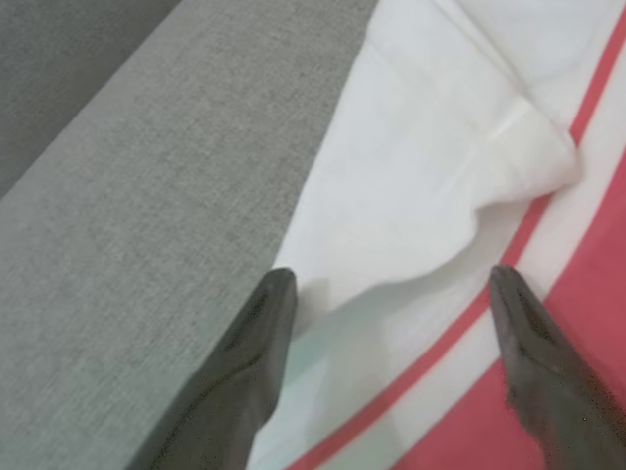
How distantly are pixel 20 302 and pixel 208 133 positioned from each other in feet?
0.254

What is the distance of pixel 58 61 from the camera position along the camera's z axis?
0.313 metres

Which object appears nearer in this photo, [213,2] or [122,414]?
[122,414]

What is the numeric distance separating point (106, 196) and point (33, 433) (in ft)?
0.237

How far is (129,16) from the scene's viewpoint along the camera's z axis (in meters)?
0.322

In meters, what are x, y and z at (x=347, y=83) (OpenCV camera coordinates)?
(0.010, -0.042, 0.136)

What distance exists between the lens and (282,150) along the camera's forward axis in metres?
0.149

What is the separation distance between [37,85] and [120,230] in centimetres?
20.6

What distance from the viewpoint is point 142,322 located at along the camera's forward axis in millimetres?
147

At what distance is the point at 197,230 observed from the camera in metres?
0.151

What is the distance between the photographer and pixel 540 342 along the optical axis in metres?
0.078

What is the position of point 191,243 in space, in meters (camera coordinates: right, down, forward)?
(-0.035, 0.003, 0.150)

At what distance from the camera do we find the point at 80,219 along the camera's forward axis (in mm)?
166

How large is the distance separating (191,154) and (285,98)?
34mm

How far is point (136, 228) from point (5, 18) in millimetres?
213

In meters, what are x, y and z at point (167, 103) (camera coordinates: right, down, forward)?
(-0.047, -0.044, 0.172)

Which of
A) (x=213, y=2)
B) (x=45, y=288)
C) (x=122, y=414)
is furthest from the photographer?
(x=213, y=2)

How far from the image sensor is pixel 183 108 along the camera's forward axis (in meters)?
0.168

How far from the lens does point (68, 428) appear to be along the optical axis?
0.145 m

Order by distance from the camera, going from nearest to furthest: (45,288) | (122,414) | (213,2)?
(122,414) < (45,288) < (213,2)
